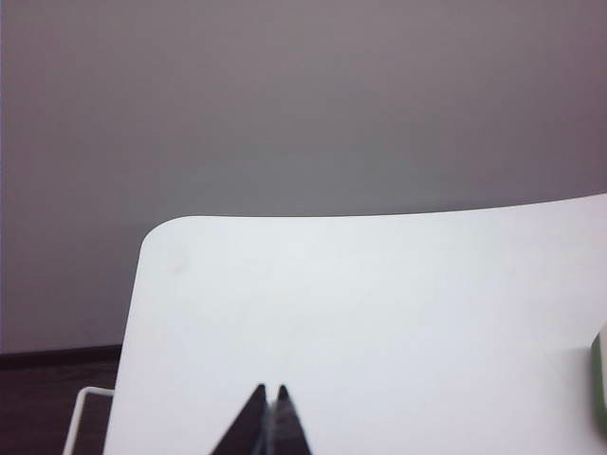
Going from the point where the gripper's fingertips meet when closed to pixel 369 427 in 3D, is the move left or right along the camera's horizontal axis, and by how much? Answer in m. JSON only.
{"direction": "right", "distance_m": 0.050}

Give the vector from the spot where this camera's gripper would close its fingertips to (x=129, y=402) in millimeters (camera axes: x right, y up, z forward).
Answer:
(-120, -85, 212)

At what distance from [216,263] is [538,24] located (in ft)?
2.10

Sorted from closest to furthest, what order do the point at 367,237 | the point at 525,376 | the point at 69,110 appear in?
the point at 525,376 → the point at 367,237 → the point at 69,110

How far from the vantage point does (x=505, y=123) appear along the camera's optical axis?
2.647 feet

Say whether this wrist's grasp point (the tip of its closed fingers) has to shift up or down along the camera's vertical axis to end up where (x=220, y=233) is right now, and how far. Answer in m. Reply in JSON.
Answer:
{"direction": "up", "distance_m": 0.033}

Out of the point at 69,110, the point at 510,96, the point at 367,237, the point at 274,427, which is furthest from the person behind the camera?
the point at 510,96

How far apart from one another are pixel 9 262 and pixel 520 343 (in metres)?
0.94

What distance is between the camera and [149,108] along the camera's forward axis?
69.8 centimetres

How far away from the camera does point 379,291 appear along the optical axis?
40.8 centimetres

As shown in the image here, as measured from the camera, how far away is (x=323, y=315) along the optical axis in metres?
0.38

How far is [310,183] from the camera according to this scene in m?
0.84

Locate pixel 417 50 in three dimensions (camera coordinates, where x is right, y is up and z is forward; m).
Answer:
(0.169, 0.284, 0.690)

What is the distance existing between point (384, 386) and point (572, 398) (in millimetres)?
142

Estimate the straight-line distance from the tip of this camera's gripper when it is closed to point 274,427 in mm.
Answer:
12

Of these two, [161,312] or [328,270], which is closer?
[161,312]

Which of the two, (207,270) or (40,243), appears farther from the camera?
(40,243)

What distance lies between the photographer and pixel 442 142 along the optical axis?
2.681 feet

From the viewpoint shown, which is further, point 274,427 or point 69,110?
point 69,110

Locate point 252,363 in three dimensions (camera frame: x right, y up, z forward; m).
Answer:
(-0.046, -0.106, 0.338)

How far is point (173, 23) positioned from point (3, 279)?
663 millimetres

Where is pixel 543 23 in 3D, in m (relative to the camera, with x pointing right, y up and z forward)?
(0.371, 0.329, 0.690)

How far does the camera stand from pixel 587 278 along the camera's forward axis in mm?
438

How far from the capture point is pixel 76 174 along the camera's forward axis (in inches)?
30.02

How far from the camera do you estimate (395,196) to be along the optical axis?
89.3cm

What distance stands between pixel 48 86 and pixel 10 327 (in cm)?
64.7

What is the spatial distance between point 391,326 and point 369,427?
95 mm
